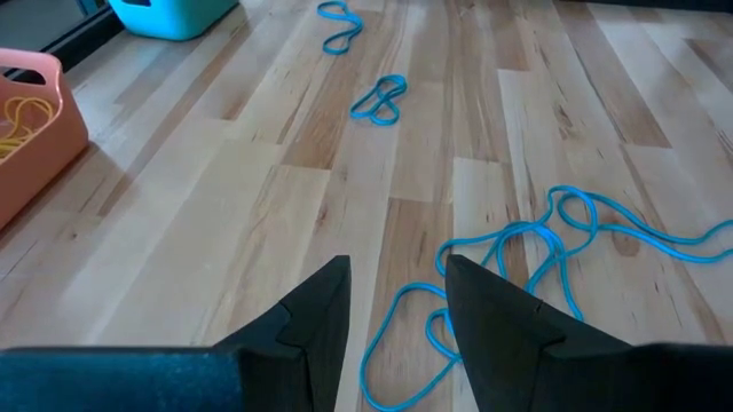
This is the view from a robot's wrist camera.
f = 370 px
**From which side should air be blown at the teal basket at (164, 18) to move it away from the photo's middle, left or right?**
Right

**Is the horizontal gap from the orange basket at (49, 149) to the left edge bigger than half the image width?**
No

